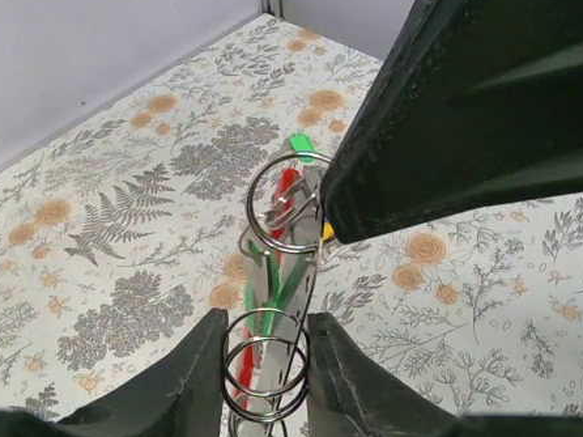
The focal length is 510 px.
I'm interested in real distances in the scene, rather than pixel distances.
- need distance point (532,227) to point (502,69)
- about 47.9 cm
- How much distance separates the camera from point (203,369)?
- about 9.7 cm
- Looking at this photo, is point (194,224) farther from the camera than point (502,69)?
- yes
